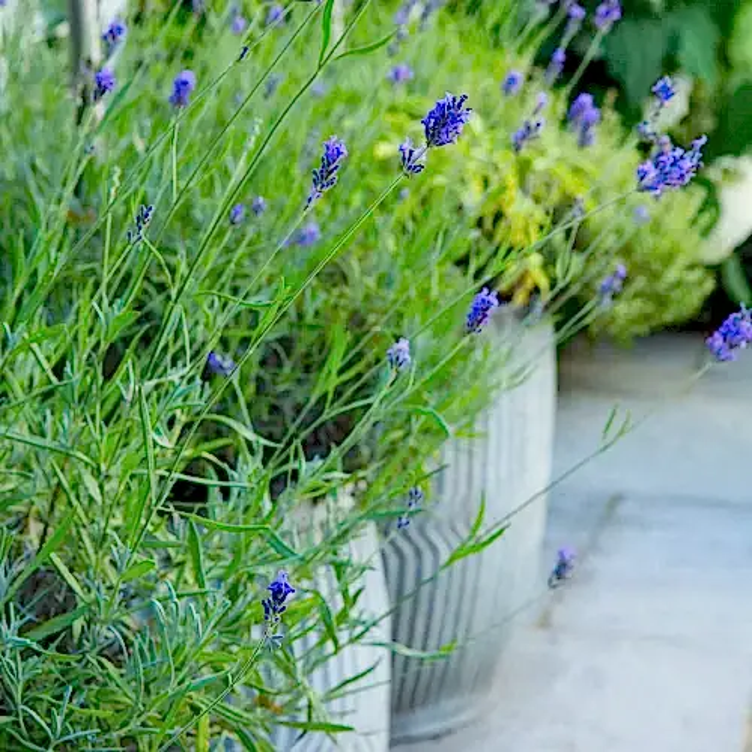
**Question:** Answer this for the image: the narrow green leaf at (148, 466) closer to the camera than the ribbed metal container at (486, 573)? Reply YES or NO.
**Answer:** YES

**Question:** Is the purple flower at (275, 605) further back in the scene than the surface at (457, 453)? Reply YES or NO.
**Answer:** NO

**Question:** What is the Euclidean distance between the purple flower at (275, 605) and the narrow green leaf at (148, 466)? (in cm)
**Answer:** I'd say 10.8 cm.

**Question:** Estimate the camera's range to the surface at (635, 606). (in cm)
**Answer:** Around 214.8 cm.

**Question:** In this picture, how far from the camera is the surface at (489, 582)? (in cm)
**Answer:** Roughly 176.1 cm from the viewpoint.

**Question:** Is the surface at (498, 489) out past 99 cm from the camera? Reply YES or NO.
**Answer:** YES

